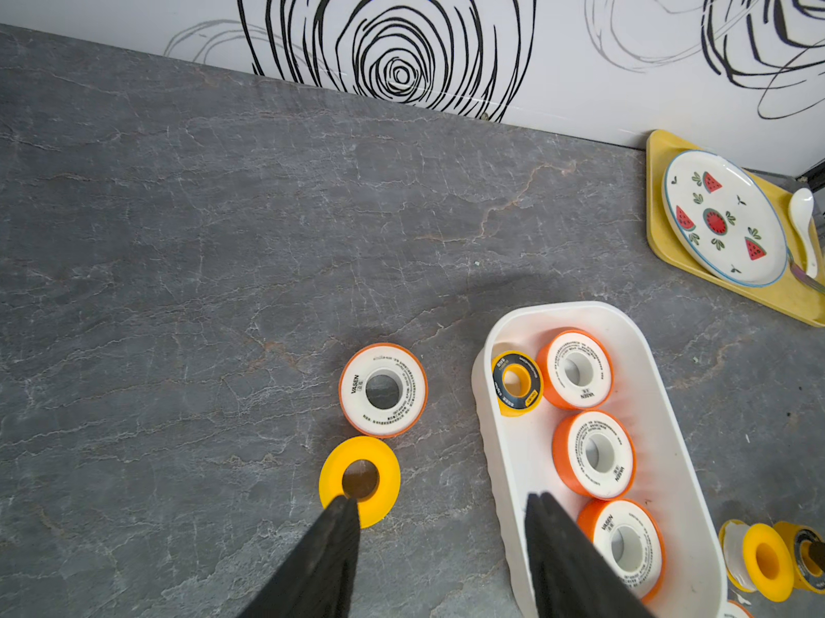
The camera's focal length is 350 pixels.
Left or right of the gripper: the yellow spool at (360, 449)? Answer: Left
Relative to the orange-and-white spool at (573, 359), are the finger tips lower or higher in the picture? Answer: Lower
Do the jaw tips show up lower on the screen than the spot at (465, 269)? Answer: Yes
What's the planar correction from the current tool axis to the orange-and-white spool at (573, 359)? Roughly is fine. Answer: 5 inches to the right, 4 inches down
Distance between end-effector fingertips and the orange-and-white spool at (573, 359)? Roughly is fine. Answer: About 11 inches
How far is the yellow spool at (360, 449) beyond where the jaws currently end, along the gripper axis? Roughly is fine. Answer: About 5 inches
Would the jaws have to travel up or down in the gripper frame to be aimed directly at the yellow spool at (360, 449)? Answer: Down
